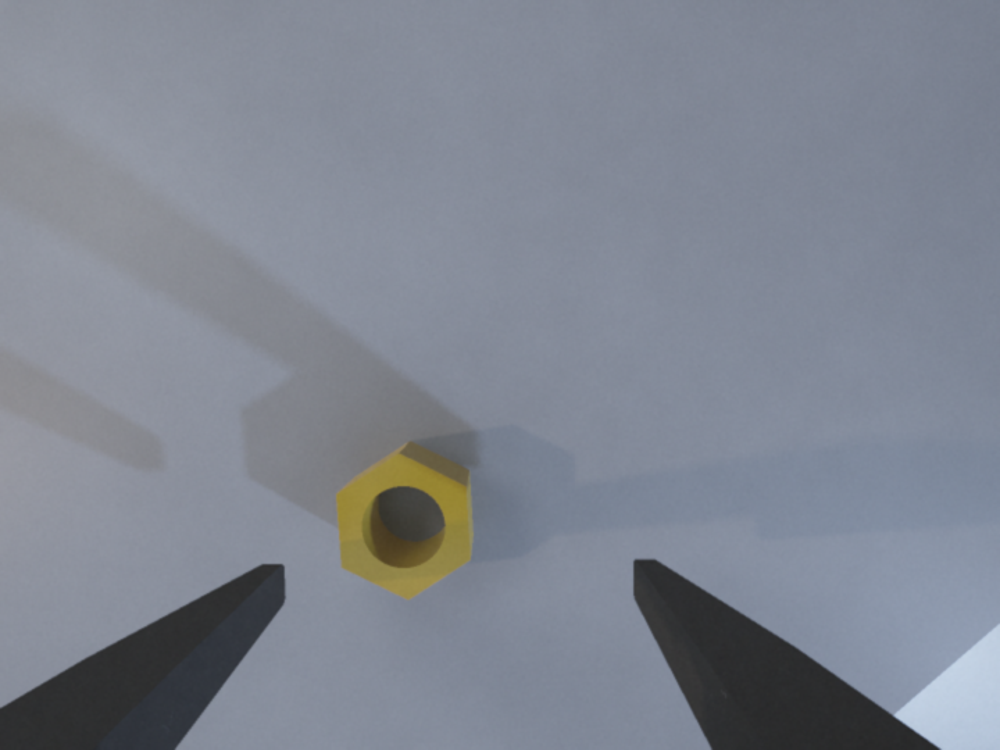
Viewed through the wrist-mounted camera, the point at (x=529, y=67) is displaced vertically from the gripper's boresight by 15.6 cm up.
The horizontal offset in the image from the tool tip to the nut is 2.1 cm left.
The gripper's vertical error to the point at (x=90, y=488), expressed in its own frame, is 1.8 cm up.
In the wrist camera view, aligning the jaws with the point at (x=879, y=581) takes a move of 14.3 cm right and 1.5 cm down.
Aligning the TCP with the point at (x=90, y=488) requires a shift to the left.
The horizontal offset in the image from the tool tip to the point at (x=529, y=67) is 2.1 cm right.
For the fingertips to be even with the nut, the arm must advance 1.6 cm.
